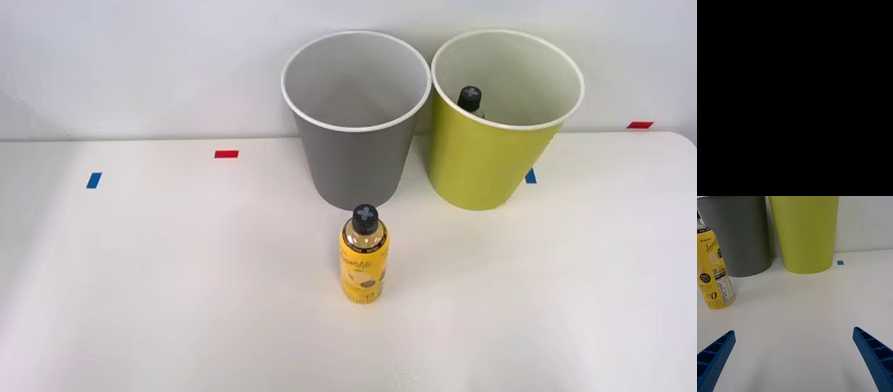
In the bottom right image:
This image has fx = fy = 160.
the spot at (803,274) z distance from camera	47 cm
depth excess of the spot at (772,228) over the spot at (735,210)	17 cm
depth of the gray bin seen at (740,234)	42 cm
